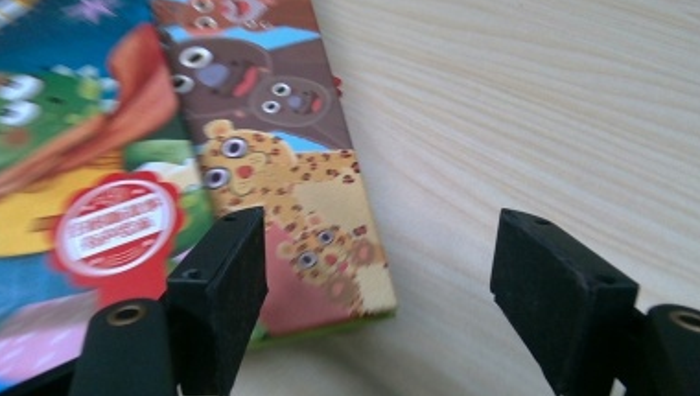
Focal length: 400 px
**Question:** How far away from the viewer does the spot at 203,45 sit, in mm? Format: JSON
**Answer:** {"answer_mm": 165}

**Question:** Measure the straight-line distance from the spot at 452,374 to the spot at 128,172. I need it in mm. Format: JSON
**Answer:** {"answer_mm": 124}

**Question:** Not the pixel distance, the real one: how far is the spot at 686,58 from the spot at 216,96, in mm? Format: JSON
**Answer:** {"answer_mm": 225}

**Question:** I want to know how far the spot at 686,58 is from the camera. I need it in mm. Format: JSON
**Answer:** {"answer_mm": 203}

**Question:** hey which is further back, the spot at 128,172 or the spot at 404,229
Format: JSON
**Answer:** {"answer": "spot at 404,229"}

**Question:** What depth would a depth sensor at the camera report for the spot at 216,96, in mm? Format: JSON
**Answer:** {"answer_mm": 149}

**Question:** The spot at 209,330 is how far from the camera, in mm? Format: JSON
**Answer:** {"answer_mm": 65}

